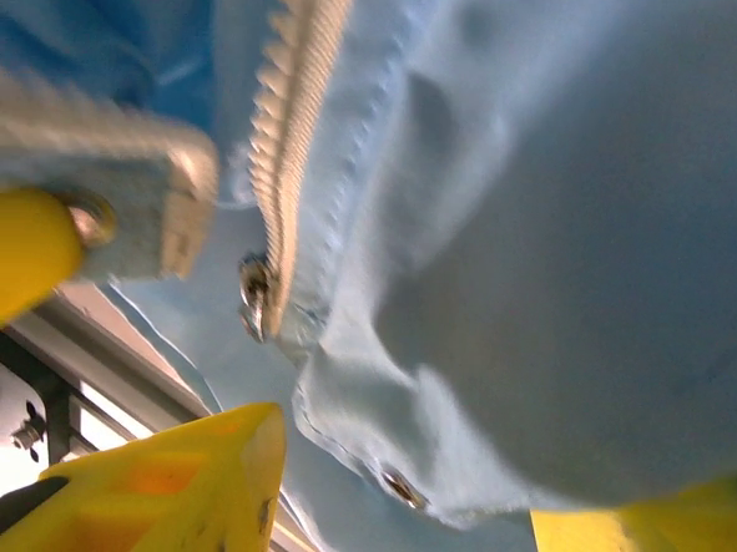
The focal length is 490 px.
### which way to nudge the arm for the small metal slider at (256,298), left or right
Left

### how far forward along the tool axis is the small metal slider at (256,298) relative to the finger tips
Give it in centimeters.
3.5 centimeters

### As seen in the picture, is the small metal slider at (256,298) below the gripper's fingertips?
No

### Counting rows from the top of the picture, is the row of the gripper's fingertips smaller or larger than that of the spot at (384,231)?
Larger

